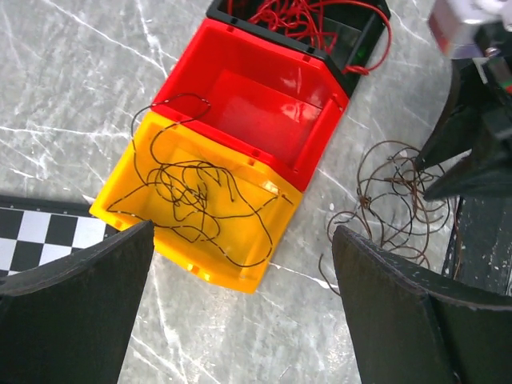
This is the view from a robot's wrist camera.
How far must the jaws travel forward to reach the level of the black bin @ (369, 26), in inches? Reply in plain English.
The forward distance from the fingertips along the gripper's axis to the black bin @ (369, 26) is 11.6 inches.

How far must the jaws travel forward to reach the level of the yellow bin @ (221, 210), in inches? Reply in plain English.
The forward distance from the fingertips along the gripper's axis to the yellow bin @ (221, 210) is 5.5 inches.

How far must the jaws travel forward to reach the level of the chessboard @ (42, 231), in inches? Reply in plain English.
The forward distance from the fingertips along the gripper's axis to the chessboard @ (42, 231) is 4.5 inches.

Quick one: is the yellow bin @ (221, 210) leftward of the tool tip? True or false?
True

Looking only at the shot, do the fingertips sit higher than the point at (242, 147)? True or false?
False.

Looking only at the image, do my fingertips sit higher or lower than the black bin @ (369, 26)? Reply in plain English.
In the image, the fingertips appear lower than the black bin @ (369, 26).

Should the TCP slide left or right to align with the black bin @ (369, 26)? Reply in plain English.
The lateral correction needed for the black bin @ (369, 26) is to the right.

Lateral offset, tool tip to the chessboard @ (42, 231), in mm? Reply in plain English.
Compared with the fingertips, the chessboard @ (42, 231) sits off to the side by 249 millimetres to the left.

